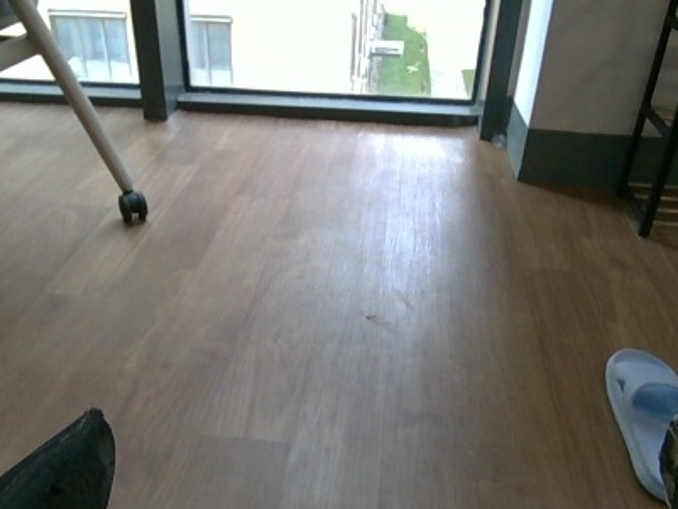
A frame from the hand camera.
the surface at (176, 54) ↔ the surface at (661, 107) distance (centimeters):
113.4
the surface at (9, 437) z distance from camera (centimeters):
74.0
line length the surface at (273, 288) to the surface at (631, 169) (centimeters):
74.6
the surface at (568, 14) camera range (centimeters):
119.0
sensor-to-surface at (360, 455) distance (centimeters):
73.2
